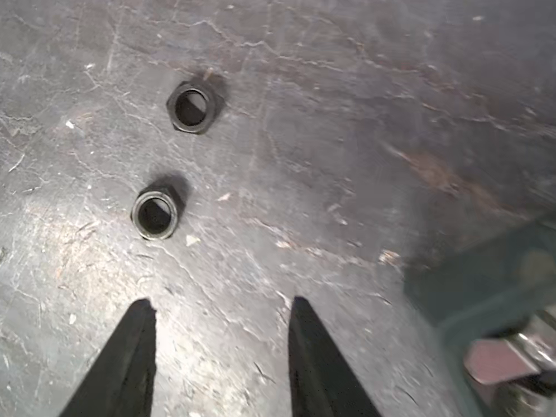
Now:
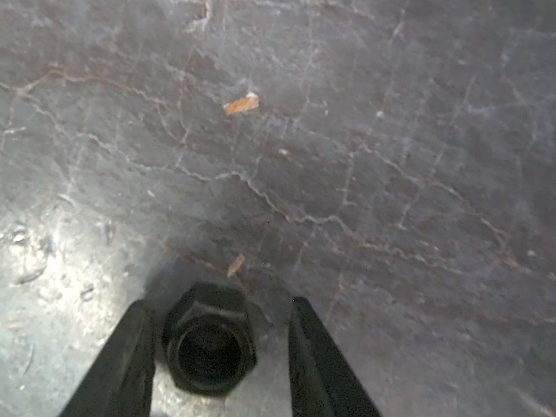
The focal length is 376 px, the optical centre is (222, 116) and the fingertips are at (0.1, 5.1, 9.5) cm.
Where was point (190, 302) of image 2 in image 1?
[180, 86]
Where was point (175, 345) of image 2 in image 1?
[172, 104]
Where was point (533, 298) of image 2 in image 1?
[385, 82]
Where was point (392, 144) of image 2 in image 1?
out of view
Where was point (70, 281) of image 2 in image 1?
[117, 88]
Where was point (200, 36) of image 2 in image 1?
out of view
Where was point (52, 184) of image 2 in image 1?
[106, 35]
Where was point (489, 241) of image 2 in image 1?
[354, 50]
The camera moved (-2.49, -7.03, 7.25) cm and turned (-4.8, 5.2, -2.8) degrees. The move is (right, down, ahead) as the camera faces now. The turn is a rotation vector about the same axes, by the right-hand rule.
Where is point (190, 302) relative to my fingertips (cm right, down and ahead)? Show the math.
Same point in image 1: (180, 86)
Lens distortion: small
Without the rotation = (180, 86) rotated by (4.8, -5.2, 2.8) degrees = (147, 50)
Disparity in y = 50 − 302 = -252 px
Pixels from centre = 50 − 116 = -66 px
Depth = (focal length × move down − pixels from centre × move ahead) ÷ disparity = (376 × (-7.03) − (-66) × 7.25) ÷ (-252) = (-2643.28 − (-478.5)) ÷ (-252) = -2164.78 ÷ (-252) = 8.6 cm
Right of the camera ≈ -0.7 cm
Down from the camera ≈ 4.0 cm
From the fingertips = (right, down, depth) − fingertips = (-0.7, 4.0, 8.6) − (0.1, 5.1, 9.5) = (-0.8, -1.1, -0.9) cm
Is that point where the fingertips would close? maybe
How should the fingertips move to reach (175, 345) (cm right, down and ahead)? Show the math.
Same point in image 1: (172, 104)
Lens distortion: small
Without the rotation = (172, 104) rotated by (4.8, -5.2, 2.8) degrees = (138, 69)
Disparity in y = 69 − 345 = -276 px
Pixels from centre = 69 − 116 = -47 px
Depth = (focal length × move down − pixels from centre × move ahead) ÷ disparity = (376 × (-7.03) − (-47) × 7.25) ÷ (-276) = (-2643.28 − (-340.75)) ÷ (-276) = -2302.53 ÷ (-276) = 8.3 cm
Right of the camera ≈ -1.0 cm
Down from the camera ≈ 4.7 cm
From the fingertips = (right, down, depth) − fingertips = (-1.0, 4.7, 8.3) − (0.1, 5.1, 9.5) = (-1.1, -0.4, -1.2) cm
Is that point where the fingertips would close? yes
